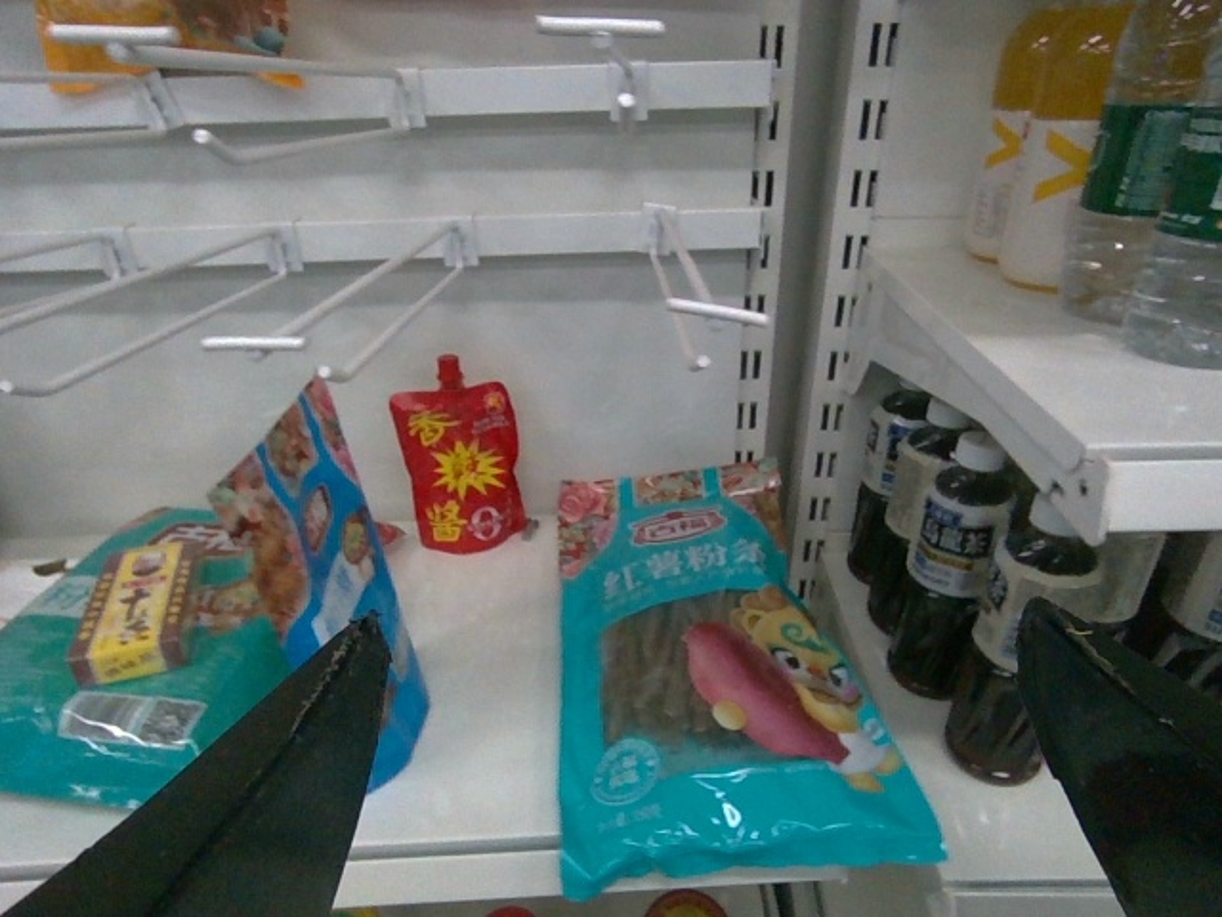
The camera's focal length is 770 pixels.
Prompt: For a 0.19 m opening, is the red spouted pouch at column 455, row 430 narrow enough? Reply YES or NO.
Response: YES.

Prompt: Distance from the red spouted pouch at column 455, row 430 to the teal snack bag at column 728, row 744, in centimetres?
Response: My estimate is 33.4 cm.

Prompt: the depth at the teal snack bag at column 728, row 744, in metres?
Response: 0.433 m from the camera.

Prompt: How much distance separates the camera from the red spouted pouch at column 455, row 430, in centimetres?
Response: Estimated at 62.7 cm.

